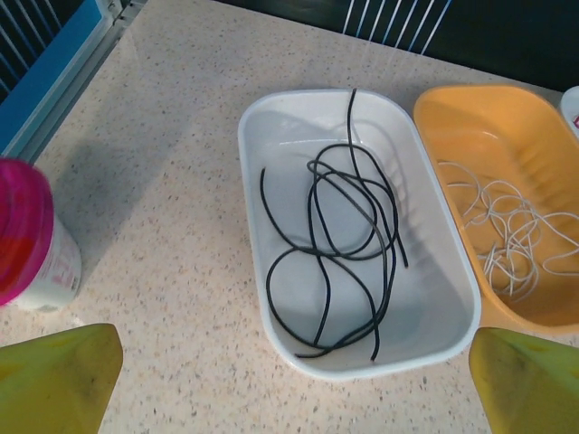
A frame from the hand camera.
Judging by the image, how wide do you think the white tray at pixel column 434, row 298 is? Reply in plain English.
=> About 162 mm, judging by the image.
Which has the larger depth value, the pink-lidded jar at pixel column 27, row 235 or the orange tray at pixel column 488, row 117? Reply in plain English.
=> The orange tray is further.
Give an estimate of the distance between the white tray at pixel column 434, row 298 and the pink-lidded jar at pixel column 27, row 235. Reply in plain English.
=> Roughly 300 mm.
